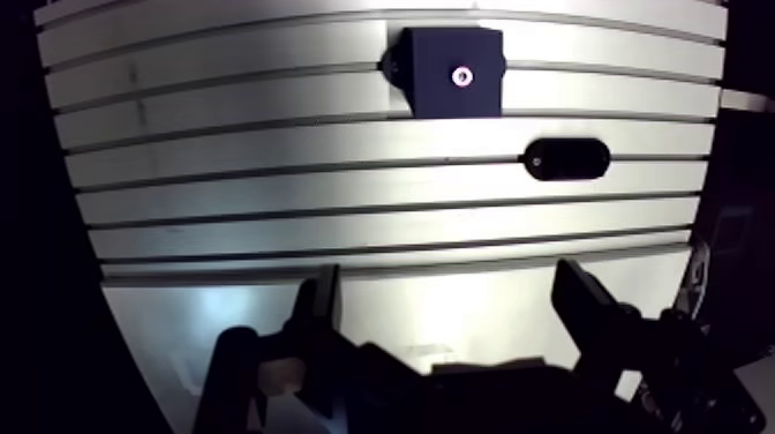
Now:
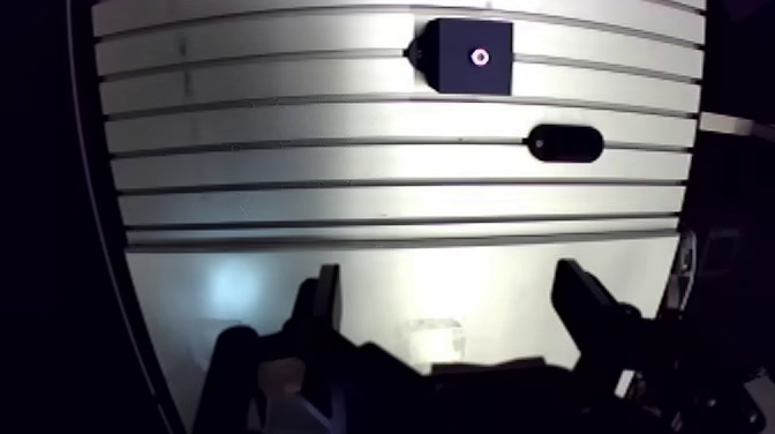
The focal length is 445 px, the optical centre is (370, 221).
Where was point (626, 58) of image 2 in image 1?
[637, 59]
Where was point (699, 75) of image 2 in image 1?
[719, 75]
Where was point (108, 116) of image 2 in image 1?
[68, 150]
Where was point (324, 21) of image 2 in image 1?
[283, 35]
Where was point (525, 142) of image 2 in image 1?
[521, 160]
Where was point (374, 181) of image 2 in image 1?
[357, 209]
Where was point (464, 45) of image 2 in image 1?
[443, 62]
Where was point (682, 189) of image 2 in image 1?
[695, 200]
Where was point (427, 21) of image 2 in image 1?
[401, 28]
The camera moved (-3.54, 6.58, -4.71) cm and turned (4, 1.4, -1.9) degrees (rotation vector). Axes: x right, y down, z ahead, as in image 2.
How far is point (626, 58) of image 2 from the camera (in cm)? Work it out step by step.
Same point in image 1: (637, 59)
Lens distortion: too large to triangulate
Depth: about 45.8 cm
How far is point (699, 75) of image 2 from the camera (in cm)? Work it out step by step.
Same point in image 1: (719, 75)
Lens distortion: too large to triangulate
Depth: about 46.3 cm
